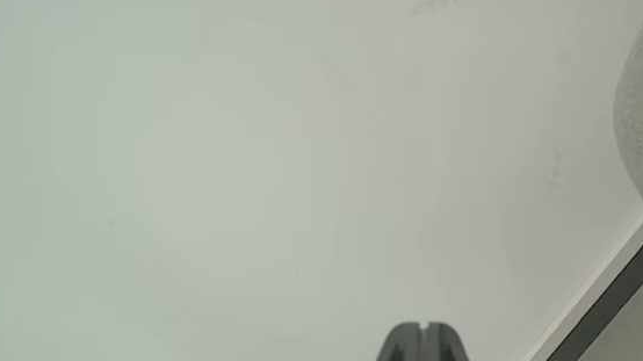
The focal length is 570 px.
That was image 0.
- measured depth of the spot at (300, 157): 64.1 centimeters
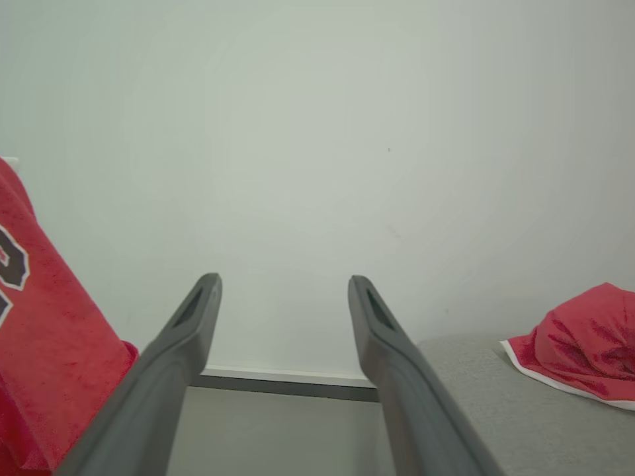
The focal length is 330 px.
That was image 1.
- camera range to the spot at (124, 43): 58.2 centimeters
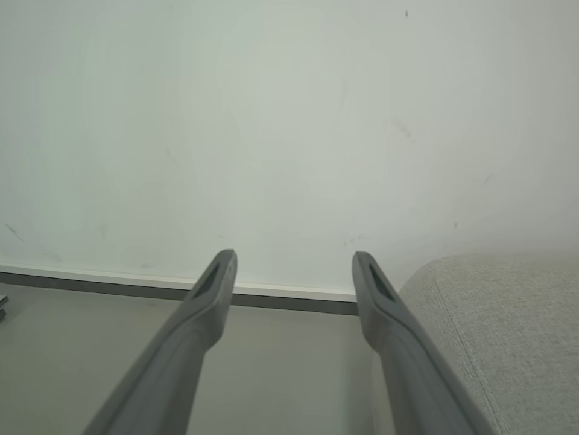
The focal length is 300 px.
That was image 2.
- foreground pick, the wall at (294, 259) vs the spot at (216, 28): the spot at (216, 28)
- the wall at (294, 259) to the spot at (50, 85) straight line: 55.2 centimeters
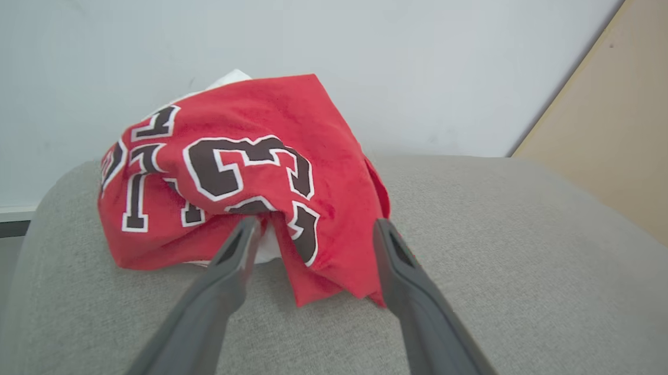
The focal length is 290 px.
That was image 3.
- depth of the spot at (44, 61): 36.8 centimeters
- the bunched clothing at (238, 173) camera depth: 14.9 centimeters
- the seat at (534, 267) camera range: 32.3 centimeters
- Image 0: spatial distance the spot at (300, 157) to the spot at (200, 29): 15.6 centimeters
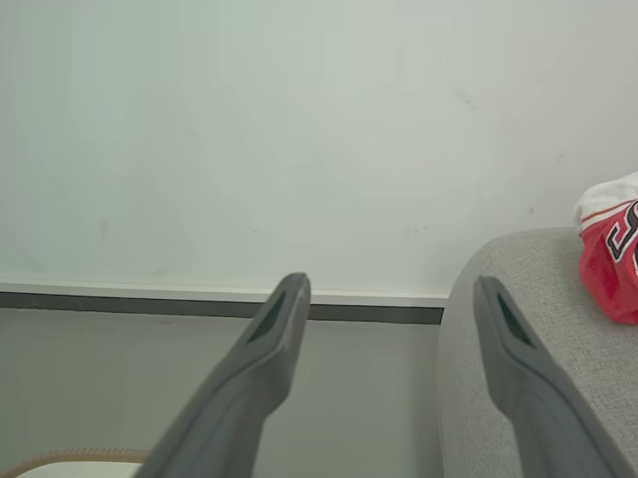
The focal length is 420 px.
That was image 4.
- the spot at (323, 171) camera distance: 67.8 centimeters
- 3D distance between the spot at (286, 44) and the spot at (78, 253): 54.0 centimeters
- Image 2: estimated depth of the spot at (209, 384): 53.3 centimeters
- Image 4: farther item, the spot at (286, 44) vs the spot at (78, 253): the spot at (78, 253)
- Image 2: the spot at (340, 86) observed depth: 46.5 centimeters
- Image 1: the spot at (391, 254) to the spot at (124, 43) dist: 67.1 centimeters
